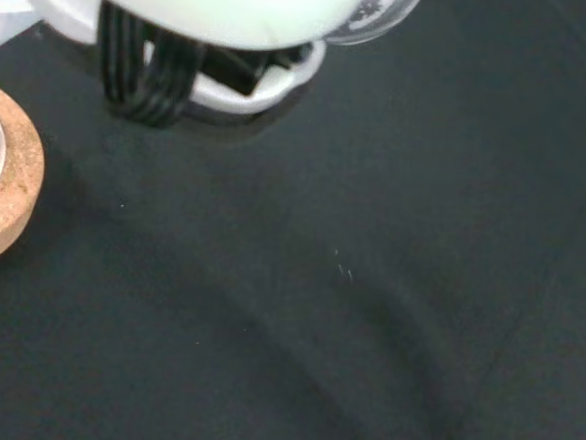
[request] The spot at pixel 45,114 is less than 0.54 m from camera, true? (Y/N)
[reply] Y
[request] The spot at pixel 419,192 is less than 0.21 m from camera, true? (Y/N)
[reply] N
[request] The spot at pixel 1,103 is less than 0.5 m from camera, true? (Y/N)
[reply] Y
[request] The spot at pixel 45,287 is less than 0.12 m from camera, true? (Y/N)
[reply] N
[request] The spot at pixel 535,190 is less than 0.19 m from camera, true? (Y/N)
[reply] N
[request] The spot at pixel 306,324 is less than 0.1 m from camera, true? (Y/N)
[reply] N
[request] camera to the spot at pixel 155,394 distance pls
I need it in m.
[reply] Roughly 0.287 m
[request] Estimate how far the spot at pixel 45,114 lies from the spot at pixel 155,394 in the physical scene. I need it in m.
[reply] Roughly 0.135 m
